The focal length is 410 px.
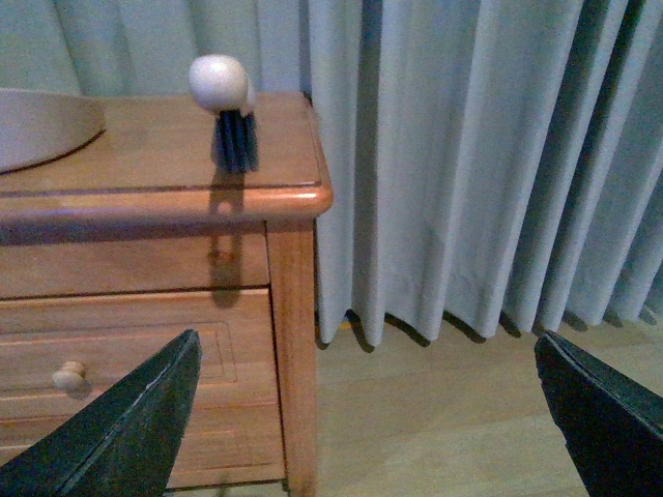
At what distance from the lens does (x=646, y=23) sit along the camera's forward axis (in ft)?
1.961

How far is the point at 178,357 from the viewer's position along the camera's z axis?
0.088 metres

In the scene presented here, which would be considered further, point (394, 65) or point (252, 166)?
point (394, 65)

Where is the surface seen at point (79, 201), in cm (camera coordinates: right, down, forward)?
(-18.9, -3.9, 30.8)

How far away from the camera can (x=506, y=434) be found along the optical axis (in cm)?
74.5

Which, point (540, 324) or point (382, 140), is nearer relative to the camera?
point (382, 140)

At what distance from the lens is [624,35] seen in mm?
629

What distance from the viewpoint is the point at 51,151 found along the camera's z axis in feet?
1.207

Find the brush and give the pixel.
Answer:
(234, 113)

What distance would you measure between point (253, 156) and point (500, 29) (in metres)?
0.488

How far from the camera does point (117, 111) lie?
55.3 cm

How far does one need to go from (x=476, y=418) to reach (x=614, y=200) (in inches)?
19.84

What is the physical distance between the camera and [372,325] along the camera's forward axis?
33.11 inches

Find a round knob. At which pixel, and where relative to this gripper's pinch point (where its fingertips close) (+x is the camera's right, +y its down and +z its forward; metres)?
(69, 375), offset (-0.258, 0.094, 0.290)

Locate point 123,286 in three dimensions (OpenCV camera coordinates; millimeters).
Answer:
(-181, 29, 359)

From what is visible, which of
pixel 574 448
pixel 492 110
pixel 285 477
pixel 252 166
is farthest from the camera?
pixel 492 110

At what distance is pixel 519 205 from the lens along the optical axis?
726 mm

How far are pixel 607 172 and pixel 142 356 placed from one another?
0.800m

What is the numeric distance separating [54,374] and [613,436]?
0.458 meters
